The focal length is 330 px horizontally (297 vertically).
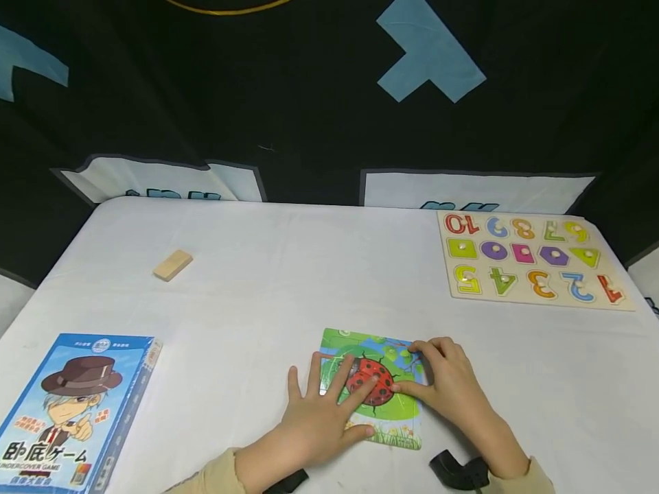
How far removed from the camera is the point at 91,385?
41.2cm

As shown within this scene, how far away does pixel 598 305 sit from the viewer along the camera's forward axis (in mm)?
534

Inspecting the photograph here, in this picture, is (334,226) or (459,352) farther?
(334,226)

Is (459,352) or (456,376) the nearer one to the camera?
(456,376)

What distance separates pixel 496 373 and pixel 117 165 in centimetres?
73.3

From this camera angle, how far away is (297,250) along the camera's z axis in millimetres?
610

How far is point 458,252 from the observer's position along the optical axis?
1.977 ft

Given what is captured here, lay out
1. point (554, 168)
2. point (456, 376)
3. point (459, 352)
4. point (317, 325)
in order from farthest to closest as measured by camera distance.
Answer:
1. point (554, 168)
2. point (317, 325)
3. point (459, 352)
4. point (456, 376)

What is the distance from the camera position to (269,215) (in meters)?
0.678

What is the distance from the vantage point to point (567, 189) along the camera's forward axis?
618 mm

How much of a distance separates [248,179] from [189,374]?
1.261ft

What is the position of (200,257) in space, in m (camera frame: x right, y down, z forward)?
(-0.227, 0.020, 0.591)

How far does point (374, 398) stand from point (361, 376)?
1.34 inches

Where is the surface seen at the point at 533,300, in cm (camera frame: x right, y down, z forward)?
(32.9, 9.7, 53.5)

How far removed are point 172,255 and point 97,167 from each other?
0.236 meters

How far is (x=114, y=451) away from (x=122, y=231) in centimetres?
40.5

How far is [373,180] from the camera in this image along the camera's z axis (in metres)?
0.628

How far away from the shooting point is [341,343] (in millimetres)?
487

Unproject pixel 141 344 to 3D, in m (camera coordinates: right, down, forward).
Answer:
(-0.251, 0.146, 0.449)

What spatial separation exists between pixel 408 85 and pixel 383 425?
0.502m

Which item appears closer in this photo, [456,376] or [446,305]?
[456,376]

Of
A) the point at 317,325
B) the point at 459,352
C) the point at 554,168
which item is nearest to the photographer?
the point at 459,352

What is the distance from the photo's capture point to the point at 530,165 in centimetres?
58.2
